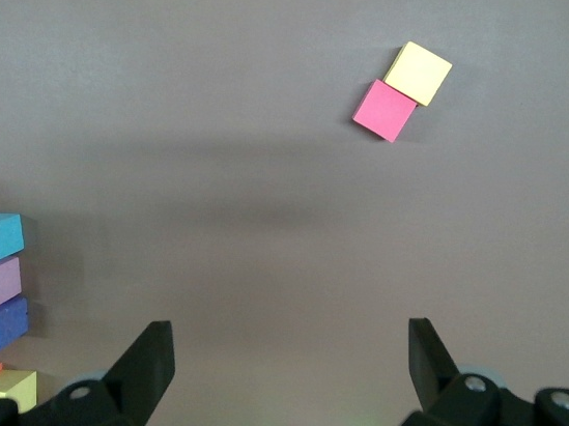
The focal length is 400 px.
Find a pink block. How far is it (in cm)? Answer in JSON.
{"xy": [383, 112], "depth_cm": 51.0}
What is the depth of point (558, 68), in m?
0.537
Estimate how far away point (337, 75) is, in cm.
56.0
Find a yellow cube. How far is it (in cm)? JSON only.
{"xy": [18, 385], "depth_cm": 65.8}
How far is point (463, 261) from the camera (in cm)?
59.8
